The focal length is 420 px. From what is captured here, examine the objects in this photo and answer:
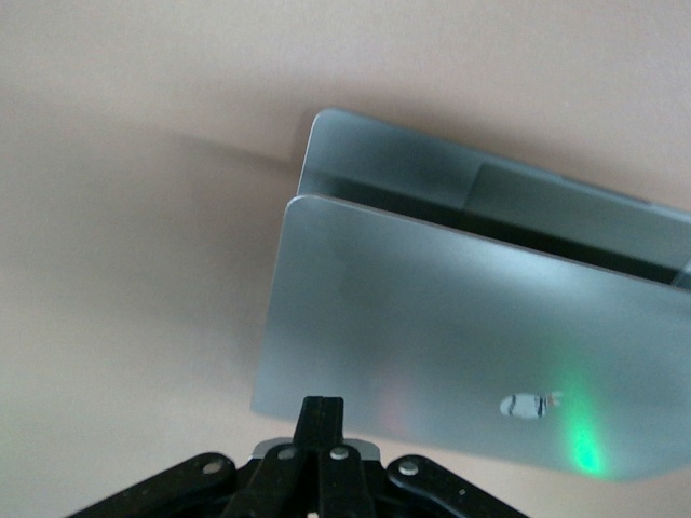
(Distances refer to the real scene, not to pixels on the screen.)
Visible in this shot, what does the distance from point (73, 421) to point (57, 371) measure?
4.9cm

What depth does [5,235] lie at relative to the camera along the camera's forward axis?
23.2 cm

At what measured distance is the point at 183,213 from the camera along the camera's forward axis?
0.224 metres

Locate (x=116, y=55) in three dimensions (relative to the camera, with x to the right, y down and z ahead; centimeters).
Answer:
(-10.5, -9.4, 18.7)

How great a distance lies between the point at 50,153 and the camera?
20.9 cm

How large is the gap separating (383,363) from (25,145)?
0.223 meters

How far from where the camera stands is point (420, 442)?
0.987ft

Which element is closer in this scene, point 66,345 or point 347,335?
point 347,335

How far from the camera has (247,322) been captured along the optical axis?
0.259 metres

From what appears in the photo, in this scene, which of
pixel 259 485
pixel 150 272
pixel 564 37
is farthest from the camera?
pixel 150 272

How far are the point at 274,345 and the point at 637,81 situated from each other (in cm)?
23.1

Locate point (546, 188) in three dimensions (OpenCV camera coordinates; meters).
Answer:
(0.101, -0.038, 0.212)

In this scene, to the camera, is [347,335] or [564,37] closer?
[564,37]

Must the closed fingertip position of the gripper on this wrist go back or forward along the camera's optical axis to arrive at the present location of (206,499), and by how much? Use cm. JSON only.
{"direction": "back", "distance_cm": 6.1}

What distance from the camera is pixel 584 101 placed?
0.195 meters

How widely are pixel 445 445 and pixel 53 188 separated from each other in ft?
0.966

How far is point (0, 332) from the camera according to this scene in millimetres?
265

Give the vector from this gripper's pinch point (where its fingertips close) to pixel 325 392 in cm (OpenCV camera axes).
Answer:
(-0.5, 2.2, 10.9)

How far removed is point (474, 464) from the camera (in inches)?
12.49

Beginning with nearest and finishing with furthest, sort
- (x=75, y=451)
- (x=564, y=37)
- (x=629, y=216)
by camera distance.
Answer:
(x=564, y=37)
(x=629, y=216)
(x=75, y=451)

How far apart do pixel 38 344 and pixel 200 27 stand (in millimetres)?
226

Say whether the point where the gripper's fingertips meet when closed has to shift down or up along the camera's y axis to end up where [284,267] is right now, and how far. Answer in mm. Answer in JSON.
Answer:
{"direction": "up", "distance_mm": 60}

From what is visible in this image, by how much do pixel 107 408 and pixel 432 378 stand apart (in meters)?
0.231

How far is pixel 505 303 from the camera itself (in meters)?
0.221

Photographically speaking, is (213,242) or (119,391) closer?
(213,242)

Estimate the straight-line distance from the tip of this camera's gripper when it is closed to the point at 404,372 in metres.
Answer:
0.104

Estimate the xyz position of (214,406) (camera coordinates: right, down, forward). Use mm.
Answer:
(-96, 102, 297)
